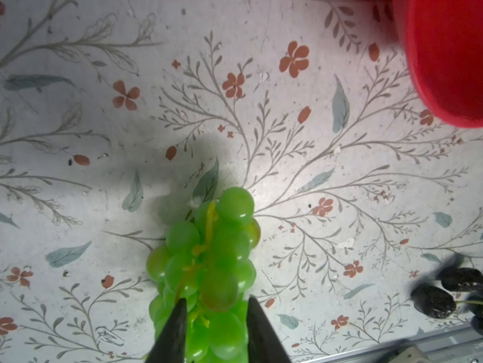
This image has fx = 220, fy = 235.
### What's the move from fingertips to the red bowl at 461,30, per gripper axis? No need to be exact. Reply in plain English.
131mm to the right, 105mm up and 75mm forward in the gripper frame.

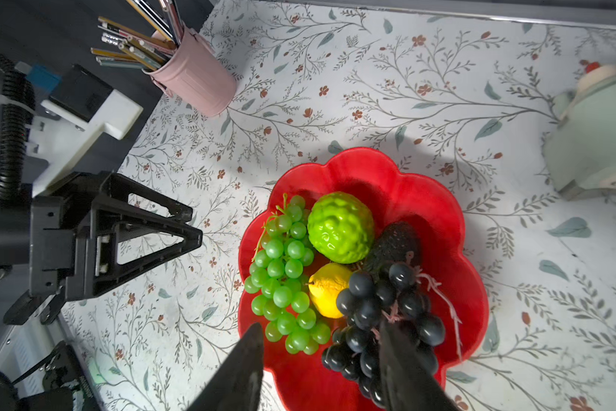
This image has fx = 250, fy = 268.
### What's the move from fingertips to the fruit bowl at 318,396, per gripper axis? No need to be exact. Reply in plain English.
3mm to the left, 183mm down and 72mm forward in the gripper frame.

